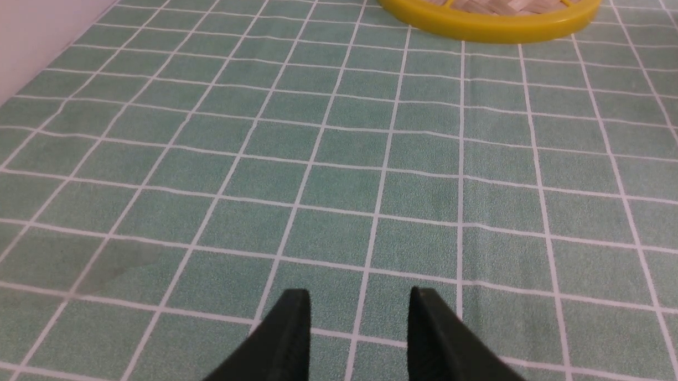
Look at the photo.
### How far from the camera would you say the lid @ [492, 9] is?
approximately 456 millimeters

### Point [151, 121] is how far from the camera?
approximately 369 millimeters

### Along the viewing direction, how far away is point [120, 281]?
approximately 267 millimeters

### which of point [142, 293] and point [607, 165] does the camera see from farther away
point [607, 165]

### Depth order question: does point [362, 289] come after point [250, 205] going away from the camera? Write 1 for yes and 0 for no.
0

### depth of point [14, 297]
approximately 261 millimeters

### In the actual world, point [362, 289] is how far from the lid @ [492, 9]?
approximately 321 millimeters

